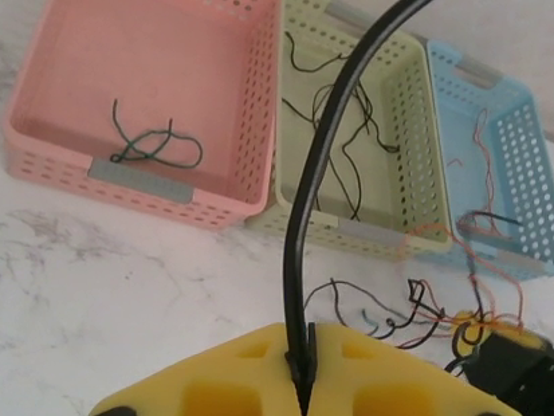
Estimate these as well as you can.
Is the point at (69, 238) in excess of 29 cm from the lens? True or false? true
